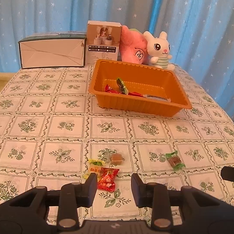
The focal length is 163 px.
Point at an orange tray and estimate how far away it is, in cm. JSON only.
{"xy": [175, 108], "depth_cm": 41.1}
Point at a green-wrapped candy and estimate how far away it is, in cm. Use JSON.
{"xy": [174, 161], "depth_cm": 32.7}
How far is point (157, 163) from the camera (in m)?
0.336
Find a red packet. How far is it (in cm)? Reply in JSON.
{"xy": [107, 180], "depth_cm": 27.6}
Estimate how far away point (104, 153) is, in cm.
33.8
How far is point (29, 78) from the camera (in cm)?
50.8
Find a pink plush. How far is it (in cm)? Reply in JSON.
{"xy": [132, 50], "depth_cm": 60.6}
